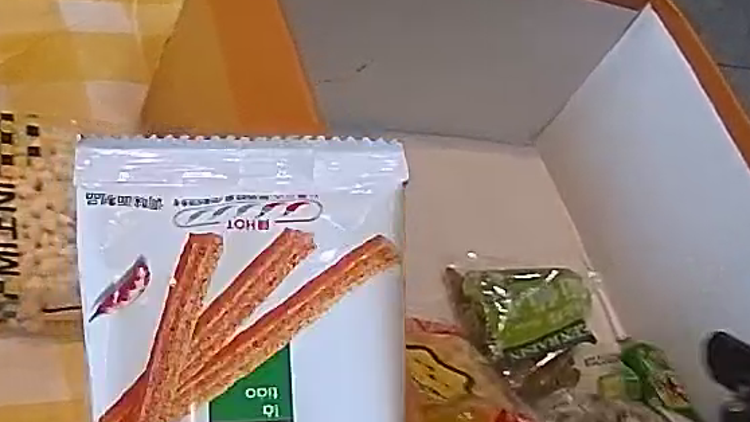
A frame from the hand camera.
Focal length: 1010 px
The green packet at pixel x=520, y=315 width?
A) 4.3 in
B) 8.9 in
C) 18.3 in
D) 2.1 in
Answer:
D
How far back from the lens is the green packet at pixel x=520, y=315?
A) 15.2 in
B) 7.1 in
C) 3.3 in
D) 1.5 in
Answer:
A
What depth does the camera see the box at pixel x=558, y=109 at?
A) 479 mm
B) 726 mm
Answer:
A
